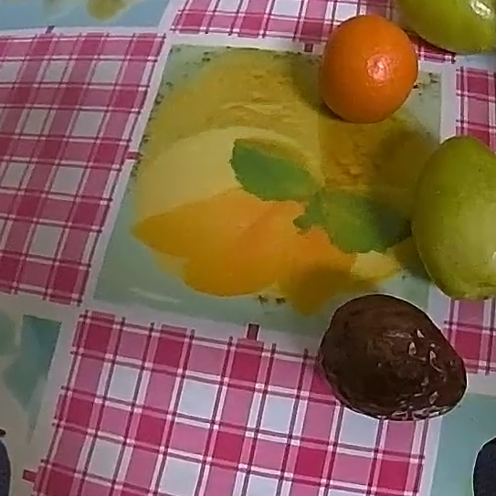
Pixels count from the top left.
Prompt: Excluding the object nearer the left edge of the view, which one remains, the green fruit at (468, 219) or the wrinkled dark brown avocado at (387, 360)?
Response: the green fruit

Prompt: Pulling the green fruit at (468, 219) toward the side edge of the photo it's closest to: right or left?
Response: right

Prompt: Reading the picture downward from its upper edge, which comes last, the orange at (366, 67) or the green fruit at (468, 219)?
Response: the green fruit

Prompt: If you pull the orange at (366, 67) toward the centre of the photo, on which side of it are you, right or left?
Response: left

